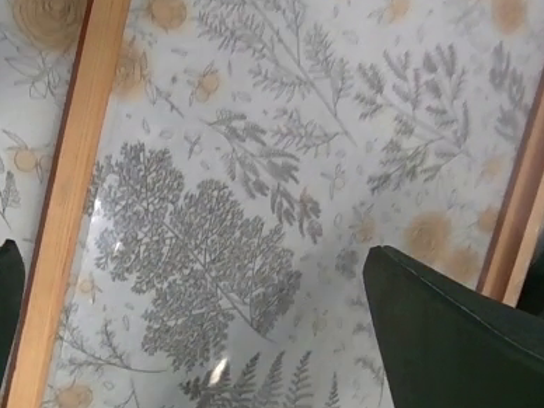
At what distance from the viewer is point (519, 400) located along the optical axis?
0.08 m

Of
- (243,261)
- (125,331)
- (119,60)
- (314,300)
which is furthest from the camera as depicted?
(314,300)

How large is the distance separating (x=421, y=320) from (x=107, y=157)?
0.23 m

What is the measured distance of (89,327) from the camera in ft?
1.08

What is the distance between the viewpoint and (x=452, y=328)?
0.10 metres

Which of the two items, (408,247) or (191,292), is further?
(408,247)

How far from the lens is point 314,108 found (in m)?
0.36

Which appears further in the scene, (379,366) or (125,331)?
(379,366)

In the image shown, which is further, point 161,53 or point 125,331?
point 125,331

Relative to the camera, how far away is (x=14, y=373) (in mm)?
304

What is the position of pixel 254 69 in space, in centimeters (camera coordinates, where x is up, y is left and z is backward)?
(7.6, 1.1, -33.7)

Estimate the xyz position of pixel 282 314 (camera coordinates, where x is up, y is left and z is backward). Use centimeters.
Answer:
(-6.9, -0.5, -38.6)

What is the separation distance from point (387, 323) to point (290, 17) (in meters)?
0.24

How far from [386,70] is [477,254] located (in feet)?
0.52

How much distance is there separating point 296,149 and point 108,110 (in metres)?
0.12

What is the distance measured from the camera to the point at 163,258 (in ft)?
1.12

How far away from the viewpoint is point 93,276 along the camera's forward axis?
0.32 m

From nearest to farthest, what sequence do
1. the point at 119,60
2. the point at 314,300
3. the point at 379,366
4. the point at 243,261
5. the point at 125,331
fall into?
the point at 119,60
the point at 125,331
the point at 243,261
the point at 314,300
the point at 379,366

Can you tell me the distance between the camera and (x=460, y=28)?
39.5 centimetres

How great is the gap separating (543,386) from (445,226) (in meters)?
0.36

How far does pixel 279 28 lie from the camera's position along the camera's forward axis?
1.109ft

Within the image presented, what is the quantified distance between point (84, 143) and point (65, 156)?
0.038ft

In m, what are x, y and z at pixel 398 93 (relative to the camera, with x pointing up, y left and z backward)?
(0.070, -0.078, -0.386)
